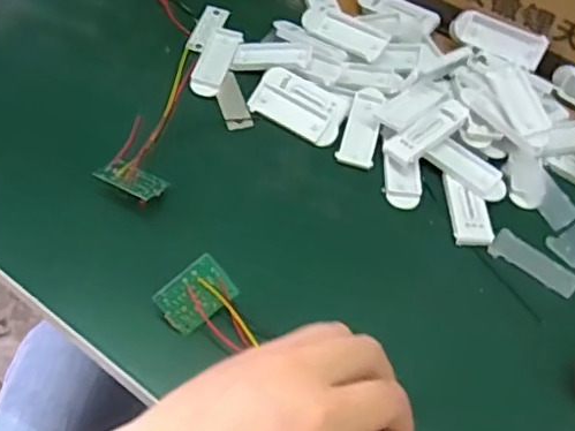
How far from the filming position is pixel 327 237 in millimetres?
377

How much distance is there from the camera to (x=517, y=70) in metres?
0.417

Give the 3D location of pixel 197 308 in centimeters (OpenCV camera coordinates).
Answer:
(-4.5, 4.6, 33.2)

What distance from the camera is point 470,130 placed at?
409 mm

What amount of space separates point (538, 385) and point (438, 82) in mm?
193

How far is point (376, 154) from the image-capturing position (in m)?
0.407

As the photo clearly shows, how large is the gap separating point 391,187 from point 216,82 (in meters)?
0.130

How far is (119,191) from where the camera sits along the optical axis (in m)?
0.367

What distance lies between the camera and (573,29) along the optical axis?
16.11 inches

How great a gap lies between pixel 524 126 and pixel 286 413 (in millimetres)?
245

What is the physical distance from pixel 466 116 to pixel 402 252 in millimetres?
96

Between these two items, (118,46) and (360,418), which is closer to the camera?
(360,418)

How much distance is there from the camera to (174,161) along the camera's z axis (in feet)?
1.269

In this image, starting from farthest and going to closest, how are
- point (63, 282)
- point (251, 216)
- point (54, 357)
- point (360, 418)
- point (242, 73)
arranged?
point (54, 357) → point (242, 73) → point (251, 216) → point (63, 282) → point (360, 418)

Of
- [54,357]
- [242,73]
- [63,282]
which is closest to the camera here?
[63,282]

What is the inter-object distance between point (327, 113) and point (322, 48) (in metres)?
0.050

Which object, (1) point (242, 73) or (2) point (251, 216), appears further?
(1) point (242, 73)

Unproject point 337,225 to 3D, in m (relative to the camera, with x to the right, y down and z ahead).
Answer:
(0.028, 0.006, 0.382)

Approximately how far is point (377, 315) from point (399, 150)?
0.103 metres

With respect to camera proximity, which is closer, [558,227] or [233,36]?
[558,227]

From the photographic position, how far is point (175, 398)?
283 millimetres

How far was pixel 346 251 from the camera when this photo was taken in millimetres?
374

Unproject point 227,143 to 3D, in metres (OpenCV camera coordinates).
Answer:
(-0.036, -0.044, 0.404)
